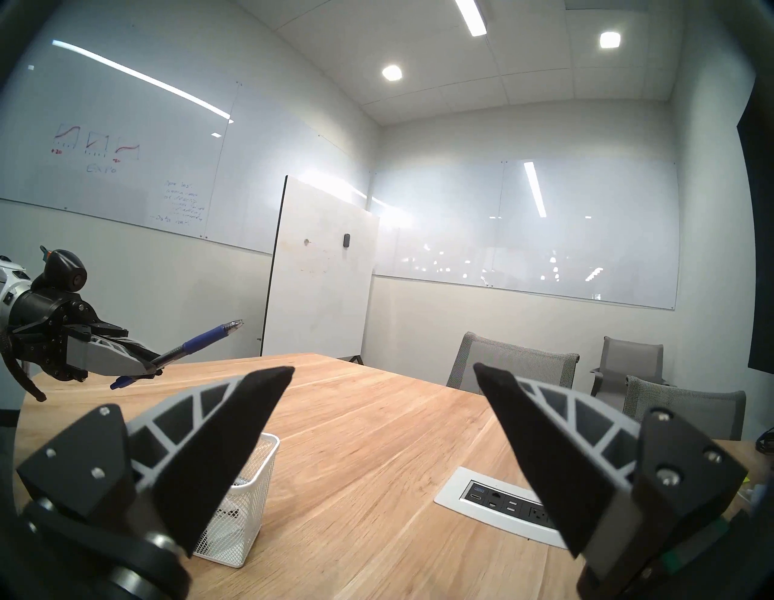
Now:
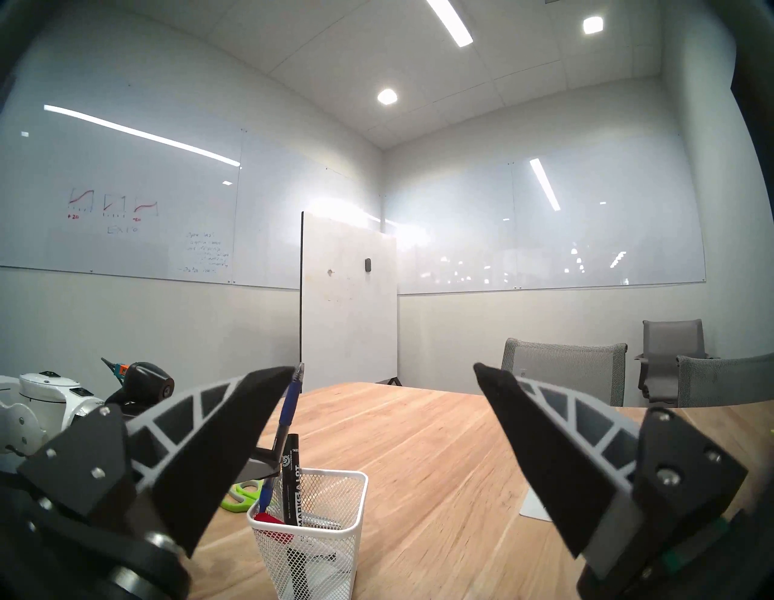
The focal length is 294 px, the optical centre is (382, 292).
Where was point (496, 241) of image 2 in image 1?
[477, 236]
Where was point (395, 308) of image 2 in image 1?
[368, 287]
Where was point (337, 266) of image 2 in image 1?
[315, 236]
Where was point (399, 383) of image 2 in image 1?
[361, 361]
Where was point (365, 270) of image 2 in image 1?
[343, 245]
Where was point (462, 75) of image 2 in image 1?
[470, 65]
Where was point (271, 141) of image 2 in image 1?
[266, 98]
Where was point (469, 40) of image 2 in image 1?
[483, 31]
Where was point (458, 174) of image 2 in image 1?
[451, 164]
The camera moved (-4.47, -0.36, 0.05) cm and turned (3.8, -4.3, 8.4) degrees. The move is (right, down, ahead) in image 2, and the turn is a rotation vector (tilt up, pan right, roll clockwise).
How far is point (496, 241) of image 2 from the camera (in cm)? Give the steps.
In image 1: (477, 236)
Lens distortion: small
Without the rotation = (477, 236) rotated by (-3.8, 4.3, -8.4) degrees = (493, 240)
Disparity in x = 493 − 496 = -3 px, too small to triangulate
Depth ≈ 267.3 cm
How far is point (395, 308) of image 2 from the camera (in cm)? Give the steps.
In image 1: (368, 287)
Lens distortion: small
Without the rotation = (368, 287) rotated by (-3.8, 4.3, -8.4) degrees = (391, 307)
Disparity in x = 391 − 395 = -4 px, too small to triangulate
Depth ≈ 312.3 cm
